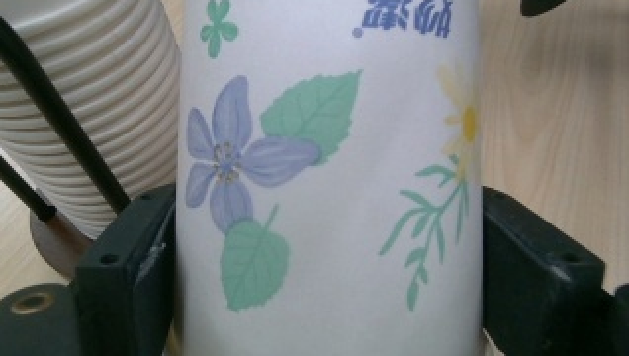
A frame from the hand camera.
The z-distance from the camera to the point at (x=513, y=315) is 6.8 centimetres.
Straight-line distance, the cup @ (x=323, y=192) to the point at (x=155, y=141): 10.7 centimetres.
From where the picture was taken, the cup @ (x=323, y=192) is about 5.6 centimetres away.
